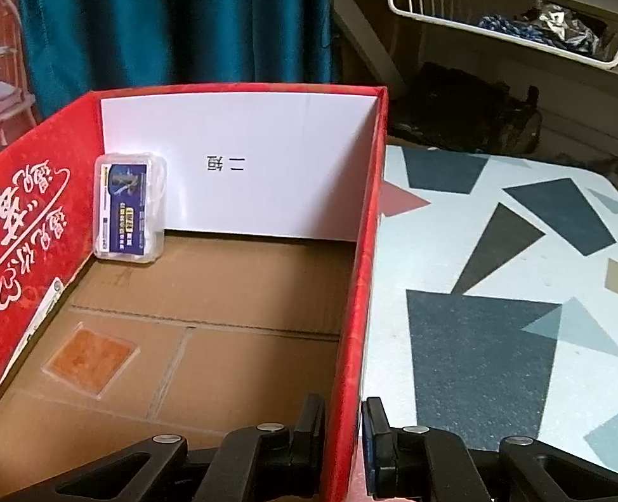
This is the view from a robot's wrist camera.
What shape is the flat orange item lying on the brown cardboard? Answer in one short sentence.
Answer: It is roughly square.
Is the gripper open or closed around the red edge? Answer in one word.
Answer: Closed
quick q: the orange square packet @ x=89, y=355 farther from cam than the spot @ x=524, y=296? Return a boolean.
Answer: false
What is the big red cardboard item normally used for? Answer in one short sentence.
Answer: It is normally used for packing, storing or carrying things.
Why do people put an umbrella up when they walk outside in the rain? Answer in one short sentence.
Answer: They do it to stay dry.
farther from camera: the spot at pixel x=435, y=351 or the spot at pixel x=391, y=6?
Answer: the spot at pixel x=391, y=6
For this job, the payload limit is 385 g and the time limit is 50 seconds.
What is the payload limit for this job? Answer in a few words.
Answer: 385 g
